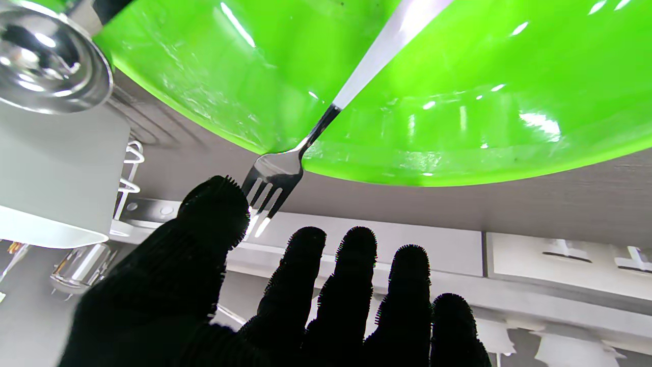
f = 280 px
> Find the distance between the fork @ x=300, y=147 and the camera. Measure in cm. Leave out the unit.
12.9
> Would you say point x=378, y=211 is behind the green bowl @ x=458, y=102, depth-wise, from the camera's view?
Yep.
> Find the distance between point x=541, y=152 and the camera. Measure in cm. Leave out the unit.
10.0
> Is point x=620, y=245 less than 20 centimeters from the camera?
Nope.
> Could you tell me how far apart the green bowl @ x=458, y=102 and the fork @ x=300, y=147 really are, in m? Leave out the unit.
0.071
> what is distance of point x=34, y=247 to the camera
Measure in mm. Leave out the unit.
593
